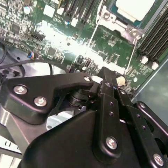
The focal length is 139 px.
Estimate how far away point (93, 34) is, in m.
0.207
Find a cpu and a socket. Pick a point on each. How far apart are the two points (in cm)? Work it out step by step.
Cpu: pixel (134, 7), depth: about 18.0 cm
Socket: pixel (123, 30), depth: about 19.7 cm
Difference in the image plane: about 2.6 cm
Depth difference = 19.7 - 18.0 = 1.7 cm
Distance = sqrt(difference in the image plane^2 + depth difference^2) = sqrt(2.6^2 + 1.7^2) = 3.1 cm
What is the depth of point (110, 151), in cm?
6.0
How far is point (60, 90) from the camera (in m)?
0.092
